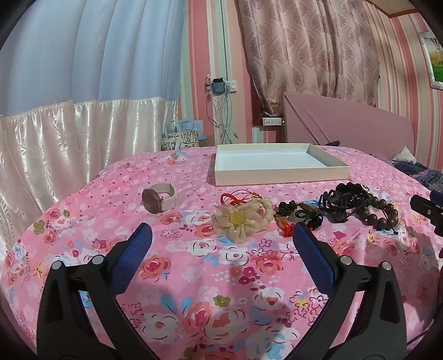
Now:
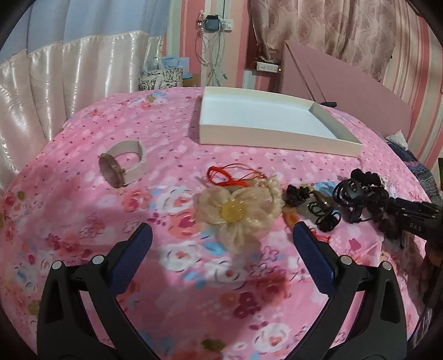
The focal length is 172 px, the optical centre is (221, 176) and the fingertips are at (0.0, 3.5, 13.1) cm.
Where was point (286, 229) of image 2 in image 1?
[278, 229]
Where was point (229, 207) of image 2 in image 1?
[234, 215]
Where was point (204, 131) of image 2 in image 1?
[218, 176]
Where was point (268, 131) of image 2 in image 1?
[265, 171]
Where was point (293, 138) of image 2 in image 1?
[287, 172]
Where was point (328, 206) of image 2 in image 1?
[313, 212]
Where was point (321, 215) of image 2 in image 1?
[306, 218]
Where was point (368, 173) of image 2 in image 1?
[349, 184]
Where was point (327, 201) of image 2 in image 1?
[313, 210]
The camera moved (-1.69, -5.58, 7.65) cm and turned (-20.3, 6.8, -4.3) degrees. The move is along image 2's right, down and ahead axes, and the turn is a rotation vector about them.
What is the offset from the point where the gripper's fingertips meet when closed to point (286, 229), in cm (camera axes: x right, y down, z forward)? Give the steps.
Same point in image 1: (278, 229)
Lens distortion: small
Corrected for the turn = (278, 229) rotated by (20.3, -6.8, 4.3) degrees = (252, 169)
Shift in y = 169 − 229 = -60 px
Pixels from centre = 169 − 176 = -7 px
Depth = (focal length × move down − pixels from centre × move ahead) / shift = (172 × (-5.58) − (-7) × 7.65) / (-60) = (-959.76 − (-53.55)) / (-60) = -906.21 / (-60) = 15.1 cm
Right of the camera ≈ 6.2 cm
Down from the camera ≈ 5.1 cm
From the fingertips = (right, down, depth) − fingertips = (6.2, 5.1, 15.1) − (0.0, 3.5, 13.1) = (6.2, 1.6, 2.0) cm
Would closing now pinch that exact spot? no
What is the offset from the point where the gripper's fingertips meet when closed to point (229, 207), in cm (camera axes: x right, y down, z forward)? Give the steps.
Same point in image 1: (234, 215)
Lens distortion: small
Corrected for the turn = (234, 215) rotated by (20.3, -6.8, 4.3) degrees = (213, 153)
Shift in y = 153 − 207 = -54 px
Pixels from centre = 153 − 176 = -23 px
Depth = (focal length × move down − pixels from centre × move ahead) / shift = (172 × (-5.58) − (-23) × 7.65) / (-54) = (-959.76 − (-175.95)) / (-54) = -783.81 / (-54) = 14.5 cm
Right of the camera = (x − centre x) × depth / focal length = (229 − 221) × 14.5 / 172 = 0.7 cm
Down from the camera = (y − centre y) × depth / focal length = (207 − 176) × 14.5 / 172 = 2.6 cm
From the fingertips = (right, down, depth) − fingertips = (0.7, 2.6, 14.5) − (0.0, 3.5, 13.1) = (0.7, -0.9, 1.4) cm
Would closing now pinch that exact spot? no
